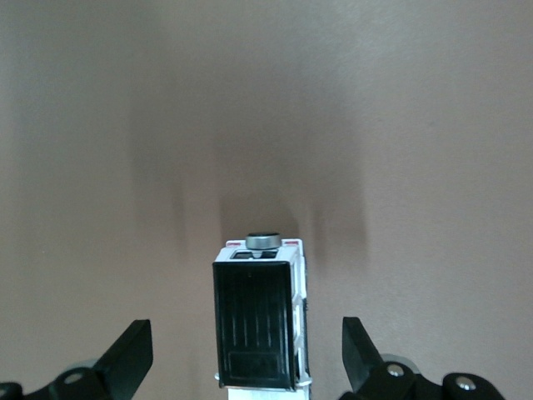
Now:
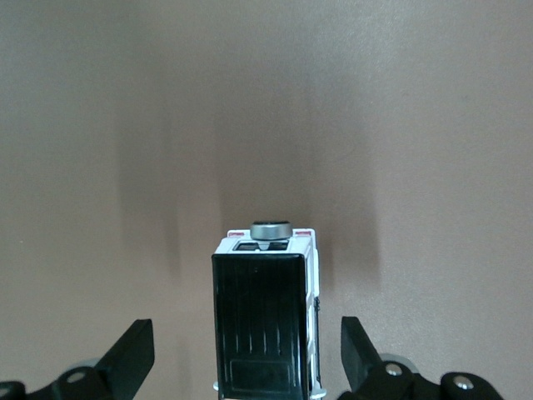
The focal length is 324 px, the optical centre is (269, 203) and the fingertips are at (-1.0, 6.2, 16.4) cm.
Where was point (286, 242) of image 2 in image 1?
[275, 251]
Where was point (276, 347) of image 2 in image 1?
[267, 341]
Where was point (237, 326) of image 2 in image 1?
[234, 323]
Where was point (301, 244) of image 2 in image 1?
[288, 253]
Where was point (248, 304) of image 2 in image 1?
[243, 304]
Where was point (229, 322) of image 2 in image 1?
[227, 320]
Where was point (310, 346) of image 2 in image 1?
[297, 340]
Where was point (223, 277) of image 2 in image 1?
[222, 281]
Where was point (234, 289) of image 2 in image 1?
[231, 292]
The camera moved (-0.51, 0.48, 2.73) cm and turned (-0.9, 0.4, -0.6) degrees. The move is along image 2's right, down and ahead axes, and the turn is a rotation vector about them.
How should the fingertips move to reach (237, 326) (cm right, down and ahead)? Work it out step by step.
Same point in image 1: (234, 323)
Lens distortion: small
Corrected for the turn = (234, 323) rotated by (0.9, -0.4, 0.6) degrees = (231, 317)
Disparity in y = 317 − 326 = -9 px, too small to triangulate
Depth ≈ 14.8 cm
Right of the camera = (x − centre x) × depth ÷ focal length = (237 − 269) × 14.8 ÷ 324 = -1.5 cm
Down from the camera = (y − centre y) × depth ÷ focal length = (326 − 203) × 14.8 ÷ 324 = 5.6 cm
Offset = (right, down, depth) − fingertips = (-1.5, 5.6, 14.8) − (-1.0, 6.2, 16.4) = (-0.5, -0.6, -1.6) cm
Between the fingers? yes
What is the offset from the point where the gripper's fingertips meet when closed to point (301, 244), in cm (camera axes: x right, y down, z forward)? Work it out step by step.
Same point in image 1: (288, 253)
Lens distortion: small, but the parallax is too slight for a reliable depth
Depth ≈ 15.5 cm
Right of the camera = (x − centre x) × depth ÷ focal length = (301 − 269) × 15.5 ÷ 324 = 1.5 cm
Down from the camera = (y − centre y) × depth ÷ focal length = (244 − 203) × 15.5 ÷ 324 = 2.0 cm
Offset = (right, down, depth) − fingertips = (1.5, 2.0, 15.5) − (-1.0, 6.2, 16.4) = (2.5, -4.2, -0.9) cm
Between the fingers? no
